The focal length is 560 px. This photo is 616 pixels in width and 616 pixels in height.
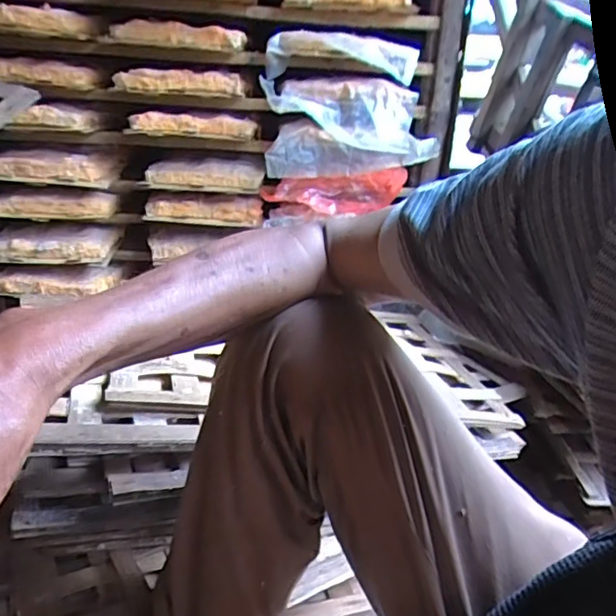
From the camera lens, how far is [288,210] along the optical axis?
3.490ft

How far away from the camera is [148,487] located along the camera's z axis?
1.727 ft

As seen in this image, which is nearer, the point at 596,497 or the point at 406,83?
the point at 596,497

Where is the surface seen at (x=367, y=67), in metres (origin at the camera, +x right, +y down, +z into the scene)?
(0.108, -0.438, 1.012)

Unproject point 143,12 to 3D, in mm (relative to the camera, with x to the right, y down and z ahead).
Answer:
(-276, -497, 935)

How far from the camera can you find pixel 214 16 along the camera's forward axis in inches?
38.44

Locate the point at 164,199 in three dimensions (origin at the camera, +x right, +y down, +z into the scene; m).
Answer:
(-0.270, -0.205, 1.048)

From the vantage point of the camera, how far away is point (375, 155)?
1.04m

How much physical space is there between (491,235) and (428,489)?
186 mm

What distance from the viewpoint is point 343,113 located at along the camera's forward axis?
0.99 m

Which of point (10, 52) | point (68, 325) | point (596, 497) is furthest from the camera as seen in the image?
point (10, 52)

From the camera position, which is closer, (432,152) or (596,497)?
(596,497)

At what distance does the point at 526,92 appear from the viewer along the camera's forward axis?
184.1 cm

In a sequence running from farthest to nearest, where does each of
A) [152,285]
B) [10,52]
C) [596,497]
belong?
[10,52] → [596,497] → [152,285]

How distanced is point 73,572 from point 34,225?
66.5 centimetres

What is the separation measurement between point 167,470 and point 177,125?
68.3 cm

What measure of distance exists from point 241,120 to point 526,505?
2.733 ft

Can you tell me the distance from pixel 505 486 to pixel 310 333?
194 mm

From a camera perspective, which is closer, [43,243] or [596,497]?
[596,497]

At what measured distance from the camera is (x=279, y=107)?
0.99 m

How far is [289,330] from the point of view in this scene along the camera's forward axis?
14.85 inches

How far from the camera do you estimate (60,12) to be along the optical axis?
916 mm

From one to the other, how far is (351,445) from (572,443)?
64.5 cm
